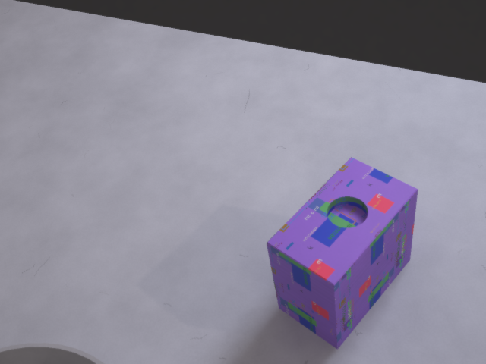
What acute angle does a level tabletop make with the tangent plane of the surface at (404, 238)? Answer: Approx. 90°.
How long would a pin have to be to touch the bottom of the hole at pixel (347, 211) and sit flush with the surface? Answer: Approx. 0.7 cm.
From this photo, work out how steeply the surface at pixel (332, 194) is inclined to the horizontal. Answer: Approx. 0°.
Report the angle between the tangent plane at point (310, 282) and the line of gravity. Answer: Approx. 0°.
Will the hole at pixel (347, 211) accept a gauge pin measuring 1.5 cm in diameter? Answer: Yes.
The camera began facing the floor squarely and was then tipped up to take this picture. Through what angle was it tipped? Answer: Approx. 43°.
